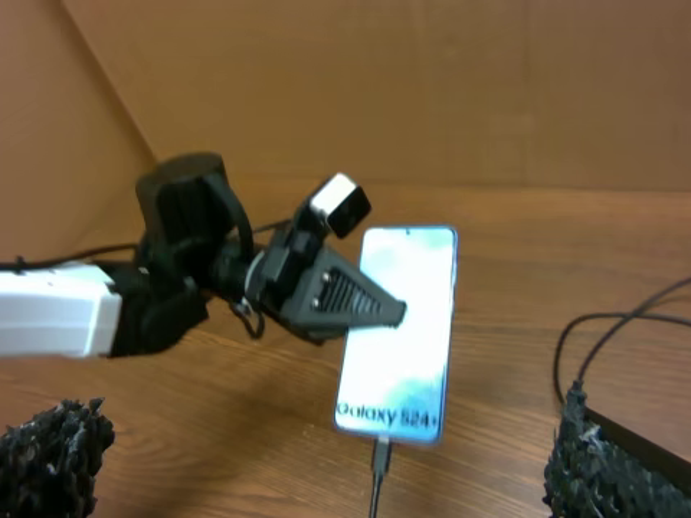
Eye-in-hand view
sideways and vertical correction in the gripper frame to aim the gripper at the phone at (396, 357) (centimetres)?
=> right by 4.2cm, then down by 12.3cm
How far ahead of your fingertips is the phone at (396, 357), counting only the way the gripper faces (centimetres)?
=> 18.9cm
